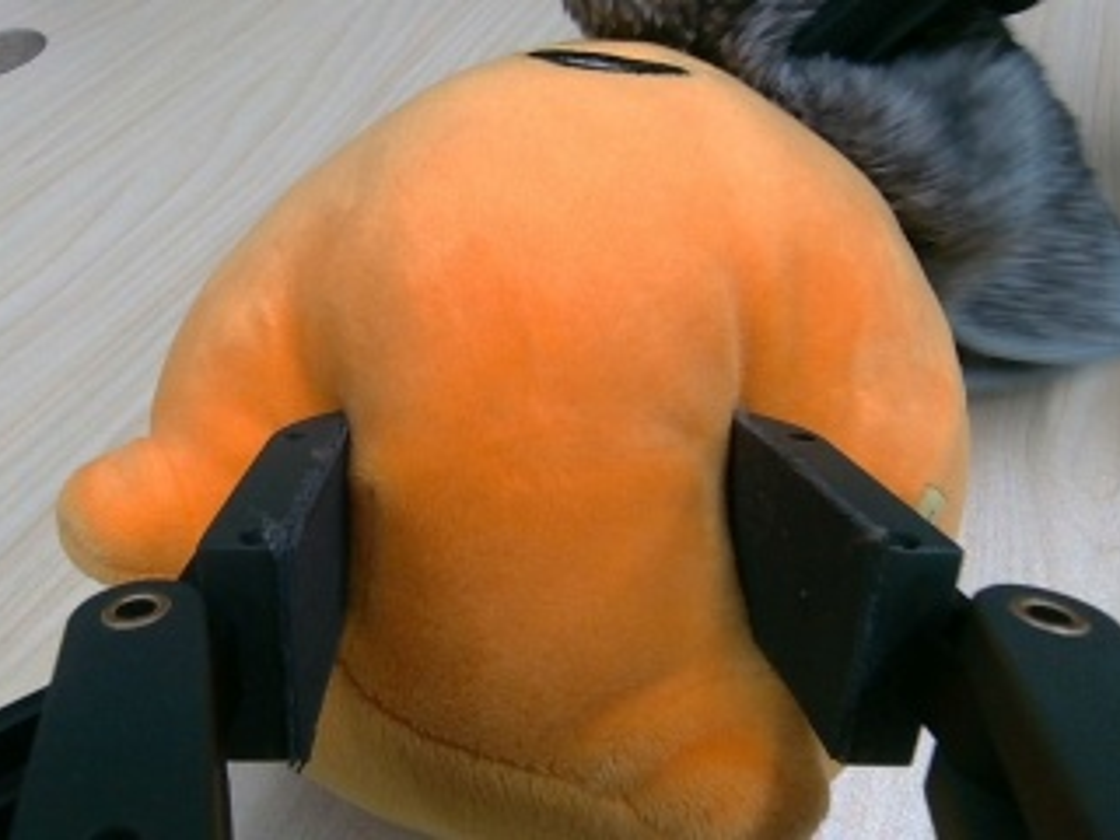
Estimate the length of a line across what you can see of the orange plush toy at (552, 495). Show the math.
True size ≈ 10.6 cm
Endpoints: (344, 793), (807, 134)
Apparent size = √((807 - 344)² + (793 - 134)²) = 805 px
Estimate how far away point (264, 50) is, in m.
0.331
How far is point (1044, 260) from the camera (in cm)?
16.2
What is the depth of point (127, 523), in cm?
9.5
